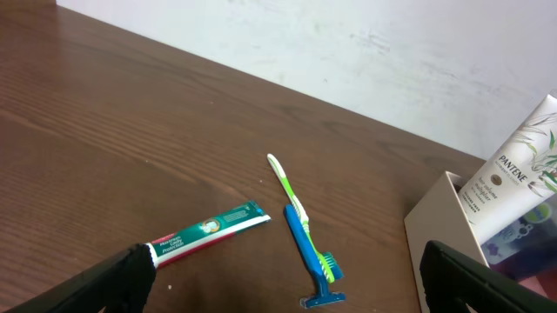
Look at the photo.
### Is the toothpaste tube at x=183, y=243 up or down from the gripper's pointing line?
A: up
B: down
B

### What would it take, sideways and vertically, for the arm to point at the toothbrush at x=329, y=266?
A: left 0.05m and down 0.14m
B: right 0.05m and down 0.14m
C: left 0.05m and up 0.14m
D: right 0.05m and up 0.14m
B

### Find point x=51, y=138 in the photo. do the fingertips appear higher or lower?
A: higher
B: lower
B

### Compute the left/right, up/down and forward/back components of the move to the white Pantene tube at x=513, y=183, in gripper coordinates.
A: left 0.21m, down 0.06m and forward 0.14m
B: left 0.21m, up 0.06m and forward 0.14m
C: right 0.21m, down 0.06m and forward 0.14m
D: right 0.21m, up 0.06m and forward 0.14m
C

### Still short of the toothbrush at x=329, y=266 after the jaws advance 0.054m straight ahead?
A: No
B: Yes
B

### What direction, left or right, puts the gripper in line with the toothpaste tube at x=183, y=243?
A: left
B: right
A

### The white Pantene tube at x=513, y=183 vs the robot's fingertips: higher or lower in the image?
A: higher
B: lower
A

